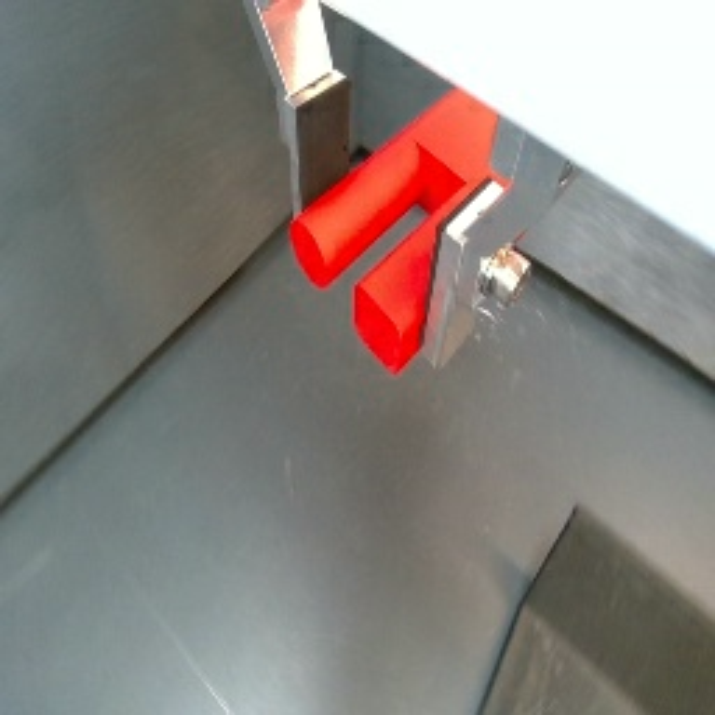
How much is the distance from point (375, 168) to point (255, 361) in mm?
119 millimeters

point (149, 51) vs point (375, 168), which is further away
Point (149, 51)

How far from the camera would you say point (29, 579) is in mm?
194 millimeters

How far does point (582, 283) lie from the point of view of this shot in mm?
266 millimeters

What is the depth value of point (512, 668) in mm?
179 millimeters

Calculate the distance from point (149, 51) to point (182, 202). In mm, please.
61 millimeters

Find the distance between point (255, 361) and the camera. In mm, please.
249 millimeters

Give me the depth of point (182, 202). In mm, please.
247 millimeters

